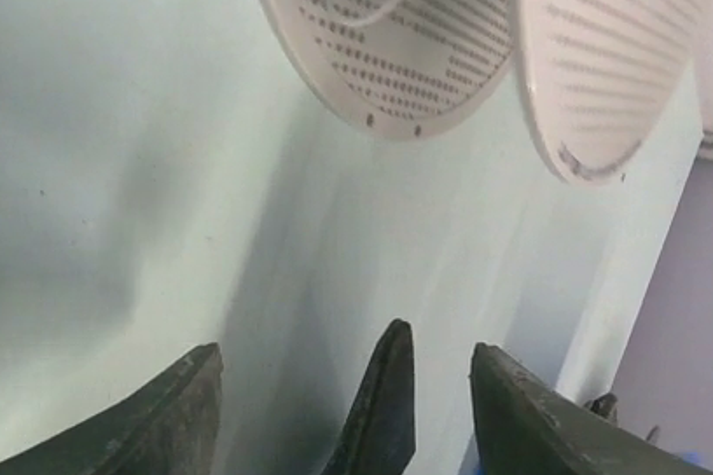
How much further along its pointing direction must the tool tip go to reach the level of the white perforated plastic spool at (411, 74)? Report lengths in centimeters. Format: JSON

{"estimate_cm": 10.1}

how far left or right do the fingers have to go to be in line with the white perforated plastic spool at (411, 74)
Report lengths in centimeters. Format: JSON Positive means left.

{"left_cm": -2.0}

